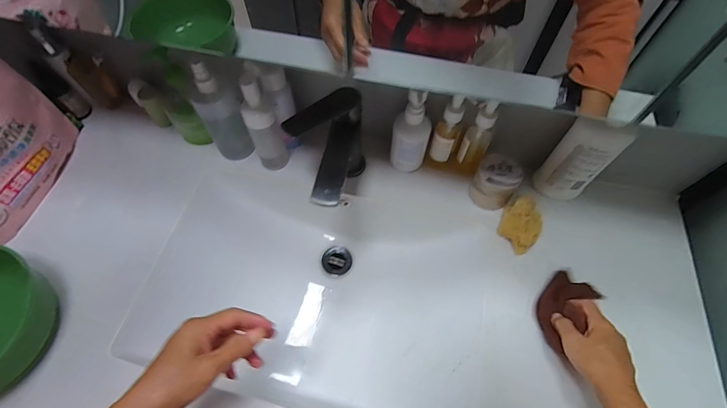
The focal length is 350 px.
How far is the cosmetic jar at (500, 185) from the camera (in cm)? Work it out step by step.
Edge pixels: (509, 157), (480, 207)
Real span ≈ 9.2 cm
Span in the image = √((509 - 480)² + (207 - 157)²) = 58 px
Depth = focal length × real span / span in the image = 350 × 9.2 / 58 = 55.5 cm
